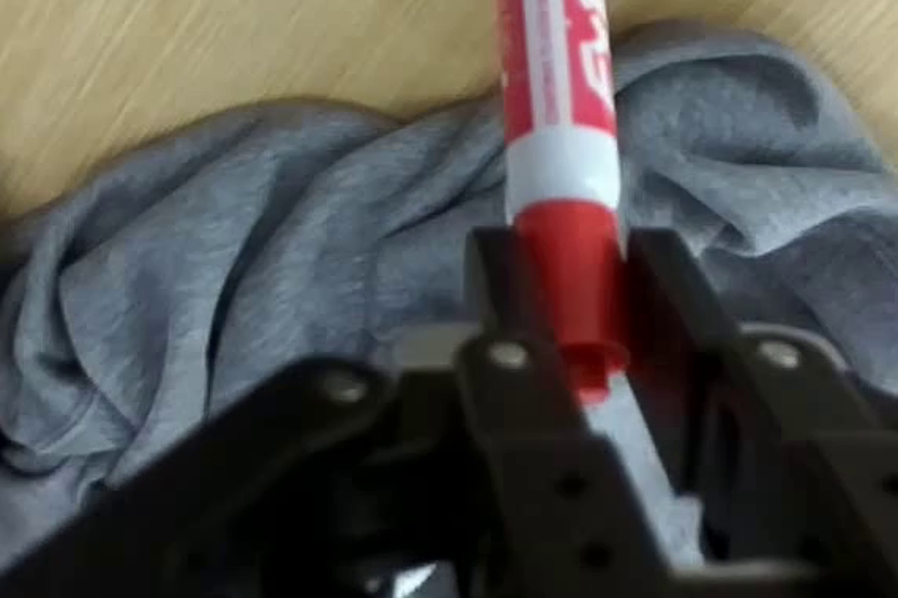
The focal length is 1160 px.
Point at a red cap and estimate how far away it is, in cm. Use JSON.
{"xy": [565, 227], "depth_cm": 16.2}
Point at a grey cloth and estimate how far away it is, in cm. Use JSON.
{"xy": [258, 243], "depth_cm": 40.1}
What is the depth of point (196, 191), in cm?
38.2
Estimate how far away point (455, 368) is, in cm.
13.0
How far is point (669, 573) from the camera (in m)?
0.09
